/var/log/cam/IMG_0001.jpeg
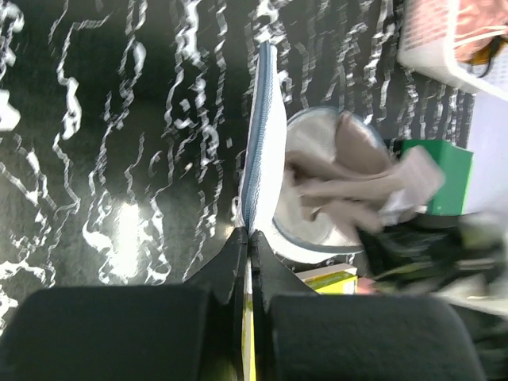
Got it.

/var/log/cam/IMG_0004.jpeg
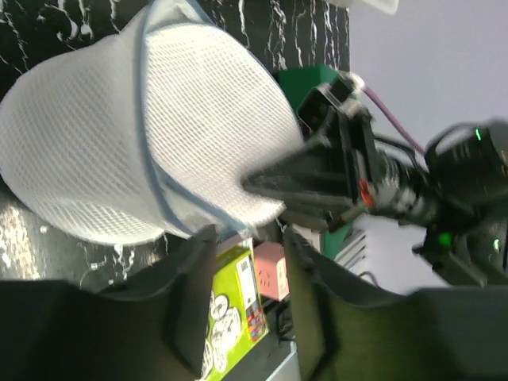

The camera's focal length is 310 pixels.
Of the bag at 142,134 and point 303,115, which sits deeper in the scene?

point 303,115

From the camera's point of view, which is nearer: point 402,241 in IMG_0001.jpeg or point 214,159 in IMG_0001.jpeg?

point 402,241 in IMG_0001.jpeg

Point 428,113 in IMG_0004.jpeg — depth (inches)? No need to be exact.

27 inches

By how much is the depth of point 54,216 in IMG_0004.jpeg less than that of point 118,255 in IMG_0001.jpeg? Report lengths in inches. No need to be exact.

5 inches

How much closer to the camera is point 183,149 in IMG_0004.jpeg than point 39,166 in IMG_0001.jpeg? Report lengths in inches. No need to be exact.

3 inches

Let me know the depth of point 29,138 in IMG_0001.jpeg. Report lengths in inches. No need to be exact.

11 inches

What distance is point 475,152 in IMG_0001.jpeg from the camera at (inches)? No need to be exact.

30 inches

